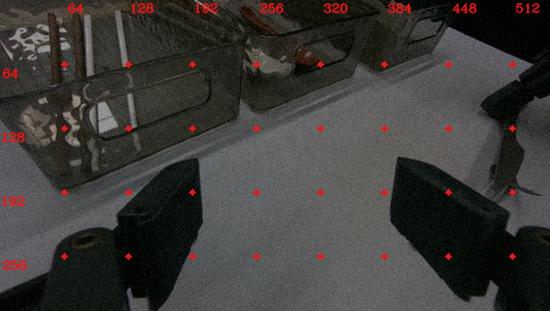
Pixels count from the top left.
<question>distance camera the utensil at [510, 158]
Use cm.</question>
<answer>27.7</answer>
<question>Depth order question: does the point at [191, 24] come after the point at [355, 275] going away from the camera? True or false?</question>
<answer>true</answer>
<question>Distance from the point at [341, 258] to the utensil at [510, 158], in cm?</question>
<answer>22.1</answer>
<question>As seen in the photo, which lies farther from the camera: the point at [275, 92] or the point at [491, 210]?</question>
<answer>point at [275, 92]</answer>
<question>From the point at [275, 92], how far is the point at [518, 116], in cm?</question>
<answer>30.0</answer>
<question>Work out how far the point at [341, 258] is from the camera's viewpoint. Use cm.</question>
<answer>18.4</answer>
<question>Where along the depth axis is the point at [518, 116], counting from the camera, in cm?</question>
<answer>33.4</answer>
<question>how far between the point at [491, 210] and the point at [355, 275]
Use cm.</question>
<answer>13.0</answer>
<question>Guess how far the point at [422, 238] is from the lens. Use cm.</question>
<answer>8.3</answer>
